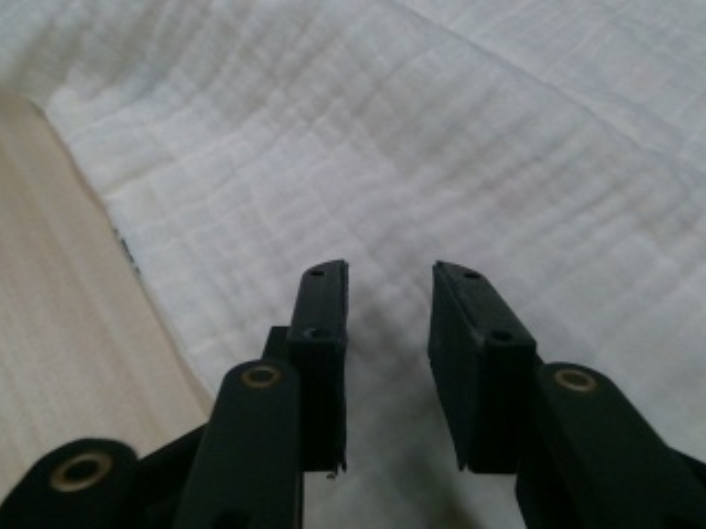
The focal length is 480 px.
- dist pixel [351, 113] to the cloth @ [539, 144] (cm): 5
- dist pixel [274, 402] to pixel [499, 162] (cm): 9
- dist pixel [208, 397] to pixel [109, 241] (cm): 5
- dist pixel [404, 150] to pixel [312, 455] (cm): 9
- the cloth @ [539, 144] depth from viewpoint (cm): 13
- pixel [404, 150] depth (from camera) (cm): 13
